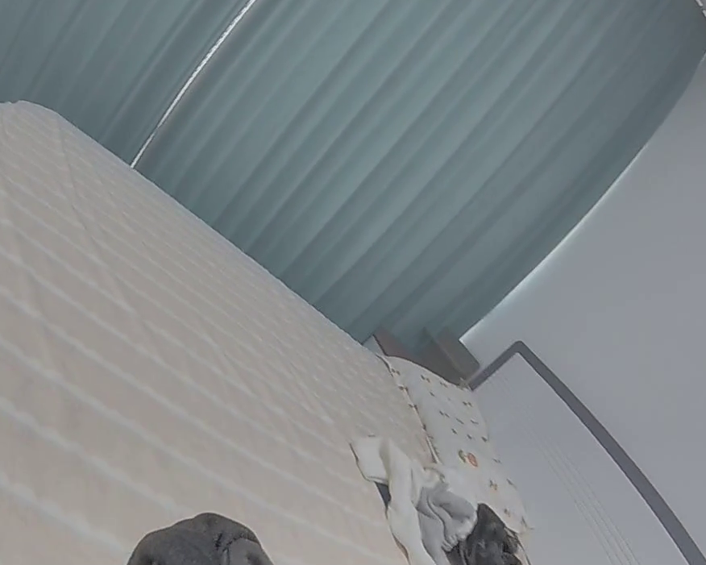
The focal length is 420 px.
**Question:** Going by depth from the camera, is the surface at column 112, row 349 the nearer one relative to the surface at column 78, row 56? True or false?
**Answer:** True

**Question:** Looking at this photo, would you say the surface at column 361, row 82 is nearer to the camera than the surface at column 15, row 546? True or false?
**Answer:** False

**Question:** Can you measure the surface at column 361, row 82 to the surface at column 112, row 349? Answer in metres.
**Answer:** 1.46 metres

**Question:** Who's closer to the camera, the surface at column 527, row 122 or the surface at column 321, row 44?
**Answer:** The surface at column 321, row 44

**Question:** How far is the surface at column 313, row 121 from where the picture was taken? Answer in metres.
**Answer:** 1.62 metres

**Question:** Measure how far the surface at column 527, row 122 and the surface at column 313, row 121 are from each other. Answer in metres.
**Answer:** 0.94 metres

